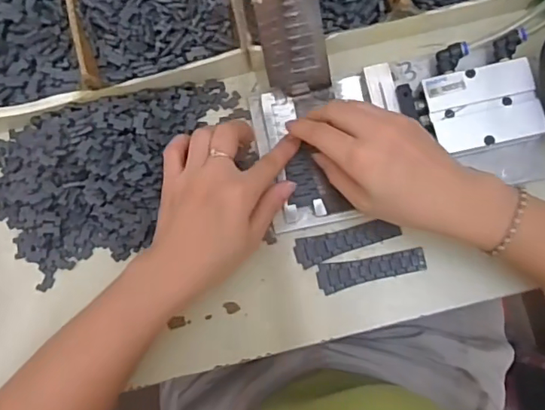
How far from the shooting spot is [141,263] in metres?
0.37

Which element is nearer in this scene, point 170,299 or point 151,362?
point 170,299

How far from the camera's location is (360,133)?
353 mm

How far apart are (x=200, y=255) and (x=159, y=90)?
15.0cm

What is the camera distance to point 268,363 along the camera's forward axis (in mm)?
528

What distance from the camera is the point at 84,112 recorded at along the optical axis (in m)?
0.42

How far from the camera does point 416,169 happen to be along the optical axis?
34.7cm

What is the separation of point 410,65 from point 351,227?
5.68 inches

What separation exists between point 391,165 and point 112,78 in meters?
0.23

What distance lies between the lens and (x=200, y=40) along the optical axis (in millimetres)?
423

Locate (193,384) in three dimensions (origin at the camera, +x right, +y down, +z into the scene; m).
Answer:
(-0.087, 0.198, 0.580)

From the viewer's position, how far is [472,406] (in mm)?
529

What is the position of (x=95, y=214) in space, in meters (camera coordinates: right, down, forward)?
(-0.144, 0.008, 0.427)

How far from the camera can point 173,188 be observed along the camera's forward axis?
0.39 metres

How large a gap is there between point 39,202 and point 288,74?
0.732ft

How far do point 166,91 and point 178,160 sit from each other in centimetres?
7.8

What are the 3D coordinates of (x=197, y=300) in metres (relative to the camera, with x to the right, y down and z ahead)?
(-0.061, 0.077, 0.424)

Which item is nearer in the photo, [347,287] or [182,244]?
[182,244]

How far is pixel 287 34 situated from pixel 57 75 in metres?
0.19

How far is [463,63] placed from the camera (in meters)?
0.43
